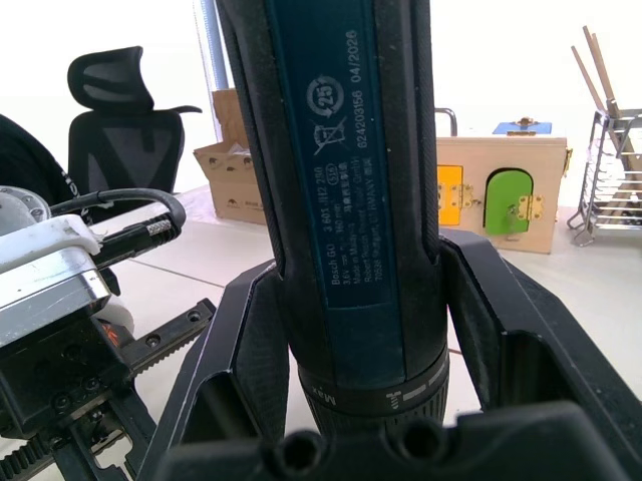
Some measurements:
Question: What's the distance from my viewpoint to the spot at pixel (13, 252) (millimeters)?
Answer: Approx. 115 mm.

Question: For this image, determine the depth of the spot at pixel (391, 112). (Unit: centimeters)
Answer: Approx. 6.2 cm.

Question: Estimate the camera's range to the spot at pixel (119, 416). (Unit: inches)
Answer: Approx. 5.8 in.

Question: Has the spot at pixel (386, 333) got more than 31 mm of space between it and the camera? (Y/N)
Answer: Y.

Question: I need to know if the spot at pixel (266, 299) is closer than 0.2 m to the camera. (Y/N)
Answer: Y.

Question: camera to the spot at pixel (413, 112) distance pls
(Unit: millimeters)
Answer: Approx. 64 mm.

